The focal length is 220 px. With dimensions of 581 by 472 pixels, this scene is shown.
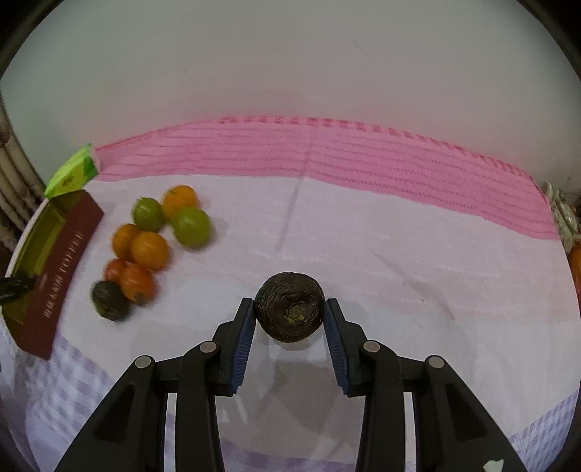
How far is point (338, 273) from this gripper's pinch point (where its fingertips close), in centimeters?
5.8

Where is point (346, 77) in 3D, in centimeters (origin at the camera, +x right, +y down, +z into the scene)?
(8.5, -24.5, 25.0)

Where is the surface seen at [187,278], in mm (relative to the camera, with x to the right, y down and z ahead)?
(-86, 28, 177)

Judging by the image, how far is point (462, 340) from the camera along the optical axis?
0.127 meters

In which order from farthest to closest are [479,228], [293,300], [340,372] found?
[479,228]
[293,300]
[340,372]

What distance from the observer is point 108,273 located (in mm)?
155

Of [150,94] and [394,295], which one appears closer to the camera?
[394,295]

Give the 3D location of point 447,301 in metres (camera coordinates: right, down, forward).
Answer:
(0.132, 0.047, 0.147)

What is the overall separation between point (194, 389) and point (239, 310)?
0.170ft

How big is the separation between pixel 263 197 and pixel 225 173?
6.9 cm

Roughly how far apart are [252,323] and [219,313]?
0.203ft

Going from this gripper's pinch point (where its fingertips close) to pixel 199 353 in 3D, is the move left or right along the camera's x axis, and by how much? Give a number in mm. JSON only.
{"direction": "left", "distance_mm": 34}

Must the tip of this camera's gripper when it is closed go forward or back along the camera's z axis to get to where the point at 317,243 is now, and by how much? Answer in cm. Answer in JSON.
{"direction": "forward", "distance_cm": 5.8}

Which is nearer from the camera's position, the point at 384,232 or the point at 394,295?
the point at 394,295

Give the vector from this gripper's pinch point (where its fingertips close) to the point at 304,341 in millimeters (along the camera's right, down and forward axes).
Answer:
(10, 29, 13)

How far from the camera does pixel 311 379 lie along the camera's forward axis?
127 millimetres

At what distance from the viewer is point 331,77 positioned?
25.6cm

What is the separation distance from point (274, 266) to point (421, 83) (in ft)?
1.096

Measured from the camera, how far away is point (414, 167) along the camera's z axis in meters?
0.243

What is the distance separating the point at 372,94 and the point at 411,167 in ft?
0.435

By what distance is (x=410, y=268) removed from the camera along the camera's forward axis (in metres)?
0.168

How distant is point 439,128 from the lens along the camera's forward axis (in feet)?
0.879

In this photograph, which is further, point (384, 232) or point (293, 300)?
point (384, 232)

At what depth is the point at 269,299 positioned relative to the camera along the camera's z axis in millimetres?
110

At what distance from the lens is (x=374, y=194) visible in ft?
0.717

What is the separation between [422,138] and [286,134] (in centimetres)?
21.4

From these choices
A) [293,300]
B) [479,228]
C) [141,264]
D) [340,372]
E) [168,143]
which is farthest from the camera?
[168,143]
